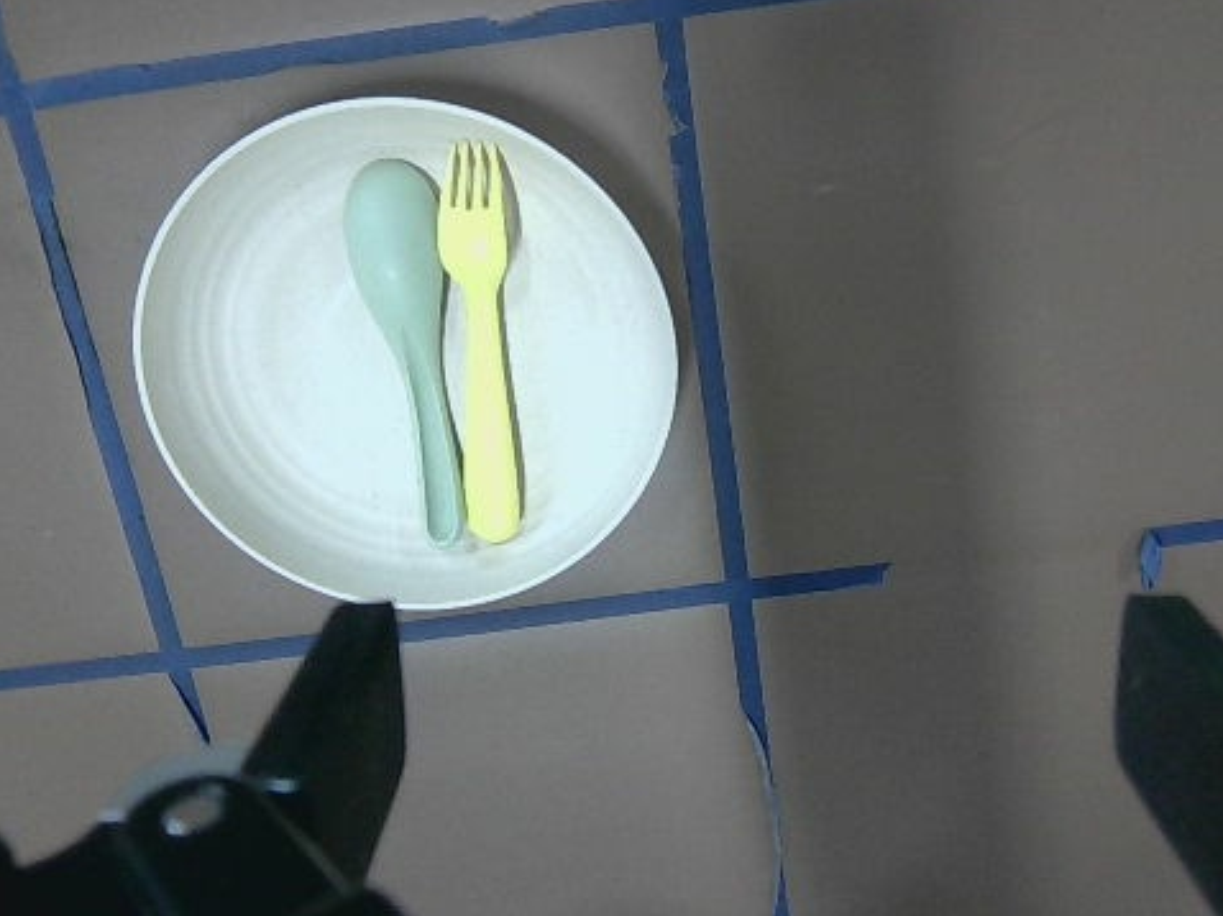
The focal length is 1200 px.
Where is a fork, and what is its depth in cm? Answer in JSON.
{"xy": [472, 205], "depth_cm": 43.3}
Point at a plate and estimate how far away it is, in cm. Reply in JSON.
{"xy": [272, 395], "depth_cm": 46.8}
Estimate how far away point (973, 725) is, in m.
0.518
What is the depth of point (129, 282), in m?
0.456
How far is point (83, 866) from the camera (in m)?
0.099
